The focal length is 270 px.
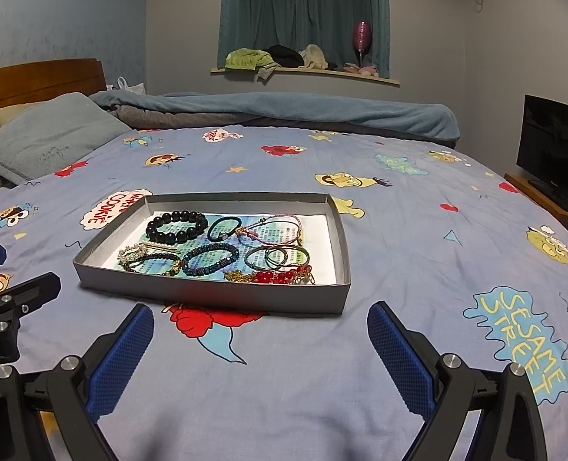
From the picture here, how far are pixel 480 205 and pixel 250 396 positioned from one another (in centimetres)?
55.5

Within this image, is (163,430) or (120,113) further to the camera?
(120,113)

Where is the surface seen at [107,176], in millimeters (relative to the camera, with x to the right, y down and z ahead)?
(-445, -142, 565)

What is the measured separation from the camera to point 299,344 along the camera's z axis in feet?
0.652

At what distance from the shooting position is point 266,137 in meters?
0.894

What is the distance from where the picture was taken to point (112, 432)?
0.112 metres

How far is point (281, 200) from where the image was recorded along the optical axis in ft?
1.260

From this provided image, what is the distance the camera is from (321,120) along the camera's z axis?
1066 millimetres

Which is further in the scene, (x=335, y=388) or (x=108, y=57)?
(x=108, y=57)

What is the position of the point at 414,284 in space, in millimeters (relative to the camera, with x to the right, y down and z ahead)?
(142, 58, 260)

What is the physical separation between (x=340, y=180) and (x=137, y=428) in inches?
20.66

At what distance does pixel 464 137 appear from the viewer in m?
1.881

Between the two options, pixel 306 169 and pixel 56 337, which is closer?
pixel 56 337

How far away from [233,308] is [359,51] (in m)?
2.863

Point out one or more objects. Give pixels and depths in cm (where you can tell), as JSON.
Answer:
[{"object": "shallow grey cardboard tray", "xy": [214, 291], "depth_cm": 22.4}, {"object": "blue cartoon-print sheet", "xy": [413, 252], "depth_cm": 31.4}, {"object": "big black bead bracelet", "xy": [177, 226]}, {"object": "folded blue blanket", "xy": [283, 113], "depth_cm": 108.0}, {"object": "dark blue bead bracelet", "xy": [210, 259]}]

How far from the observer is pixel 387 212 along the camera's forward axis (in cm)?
41.6

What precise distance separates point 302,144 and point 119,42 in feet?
6.195

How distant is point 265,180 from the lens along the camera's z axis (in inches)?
21.18
